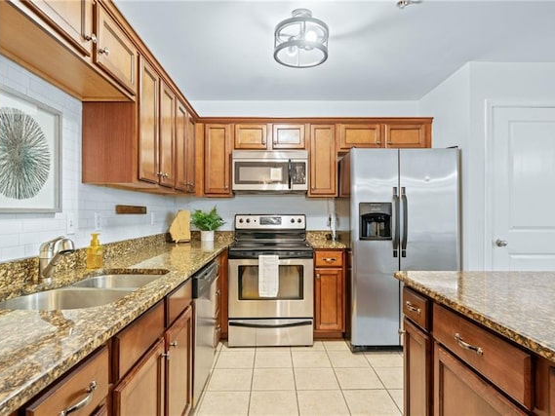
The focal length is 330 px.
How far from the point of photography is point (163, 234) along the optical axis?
10.8 ft

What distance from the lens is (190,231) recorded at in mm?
3562

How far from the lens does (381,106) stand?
369 cm

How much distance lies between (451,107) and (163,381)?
314 cm

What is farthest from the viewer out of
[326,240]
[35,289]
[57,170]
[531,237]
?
[326,240]

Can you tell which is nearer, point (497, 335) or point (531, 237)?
point (497, 335)

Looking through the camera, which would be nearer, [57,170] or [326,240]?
[57,170]

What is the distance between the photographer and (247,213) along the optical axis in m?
3.70

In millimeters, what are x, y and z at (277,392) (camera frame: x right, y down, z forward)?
(-1, 1255, 2225)

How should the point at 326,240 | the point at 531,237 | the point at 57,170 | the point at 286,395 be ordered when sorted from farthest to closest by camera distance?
the point at 326,240 → the point at 531,237 → the point at 286,395 → the point at 57,170

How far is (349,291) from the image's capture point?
3.07 metres

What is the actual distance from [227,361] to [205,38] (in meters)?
2.50

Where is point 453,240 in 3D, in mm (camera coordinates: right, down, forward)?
(1520, 279, 2847)

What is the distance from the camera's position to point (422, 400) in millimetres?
1404

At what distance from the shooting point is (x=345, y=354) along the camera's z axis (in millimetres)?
2844

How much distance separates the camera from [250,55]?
2.54 metres

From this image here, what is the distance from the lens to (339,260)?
311 cm

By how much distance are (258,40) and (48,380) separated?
7.51 ft

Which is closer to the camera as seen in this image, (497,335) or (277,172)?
(497,335)

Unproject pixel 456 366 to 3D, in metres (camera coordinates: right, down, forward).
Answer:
(0.63, 0.56, 1.15)

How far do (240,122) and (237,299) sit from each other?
1.81 m

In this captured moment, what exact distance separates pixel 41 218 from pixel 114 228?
2.45 feet

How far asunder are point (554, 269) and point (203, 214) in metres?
3.21
